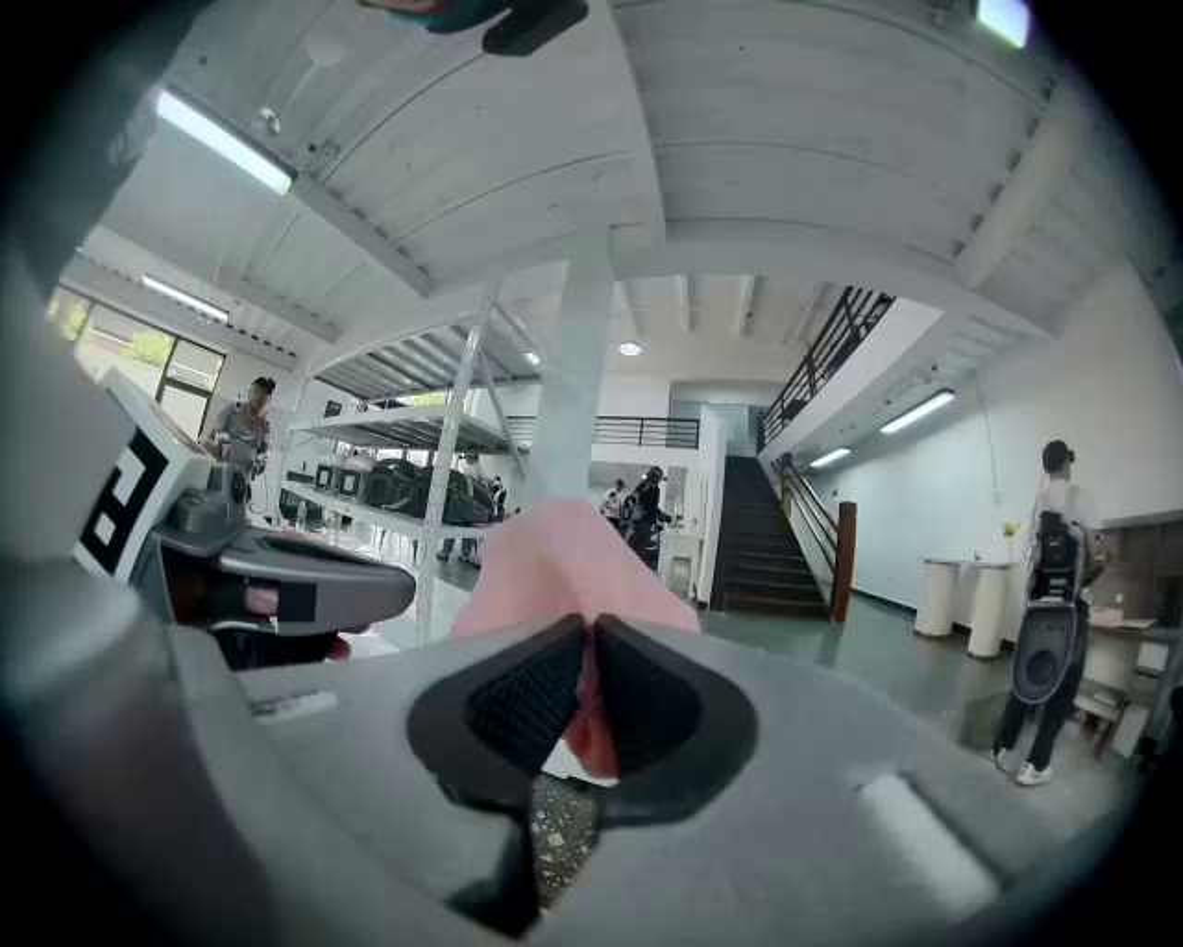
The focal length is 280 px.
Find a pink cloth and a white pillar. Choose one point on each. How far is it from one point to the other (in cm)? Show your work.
Pink cloth: pixel (557, 561), depth: about 12.0 cm
White pillar: pixel (561, 452), depth: about 122.8 cm
Difference across the image: about 20.2 cm
Depth difference = 122.8 - 12.0 = 110.8 cm
Total distance = sqrt(difference across the image^2 + depth difference^2) = sqrt(20.2^2 + 110.8^2) = 112.6 cm
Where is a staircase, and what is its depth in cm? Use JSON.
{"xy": [762, 574], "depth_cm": 292.7}
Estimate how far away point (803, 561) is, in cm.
298.1
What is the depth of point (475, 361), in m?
0.899
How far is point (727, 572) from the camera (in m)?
2.696
